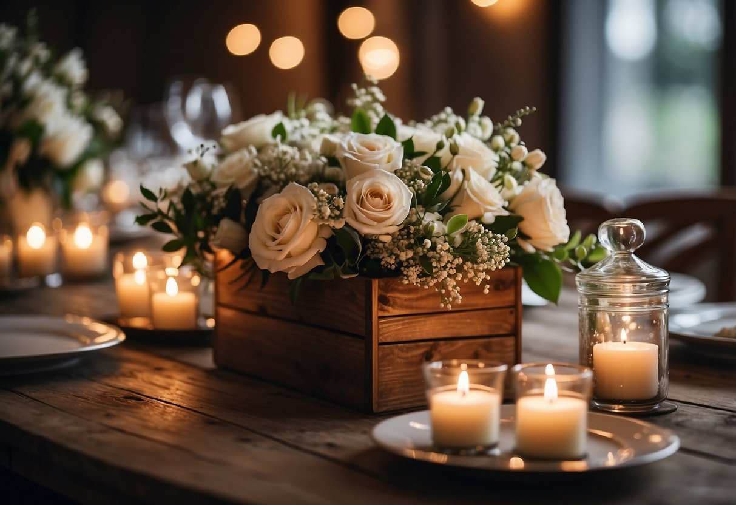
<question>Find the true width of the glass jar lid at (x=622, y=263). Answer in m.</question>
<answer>0.072</answer>
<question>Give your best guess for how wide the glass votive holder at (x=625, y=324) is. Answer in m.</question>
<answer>0.069</answer>
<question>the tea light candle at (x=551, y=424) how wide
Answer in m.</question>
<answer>0.052</answer>
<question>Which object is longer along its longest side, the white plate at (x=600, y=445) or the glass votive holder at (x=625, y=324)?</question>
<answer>white plate</answer>
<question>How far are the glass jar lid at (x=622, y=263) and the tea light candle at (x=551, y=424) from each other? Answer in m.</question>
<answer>0.205</answer>
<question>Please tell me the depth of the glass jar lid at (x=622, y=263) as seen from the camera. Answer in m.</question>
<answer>1.010</answer>
